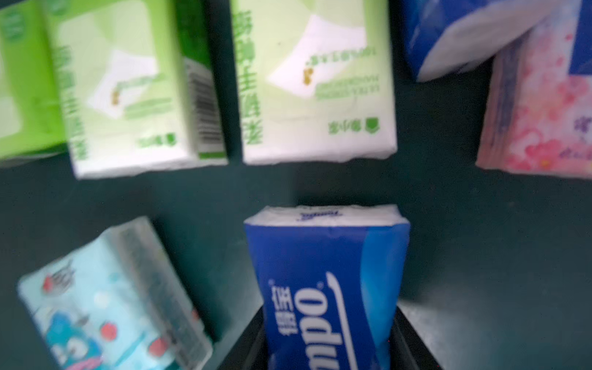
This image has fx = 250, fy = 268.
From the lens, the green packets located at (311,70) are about 8 centimetres away.
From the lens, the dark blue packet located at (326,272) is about 7 centimetres away.
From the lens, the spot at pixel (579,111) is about 6 centimetres away.
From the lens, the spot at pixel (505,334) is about 10 centimetres away.
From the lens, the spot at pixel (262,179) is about 12 centimetres away.
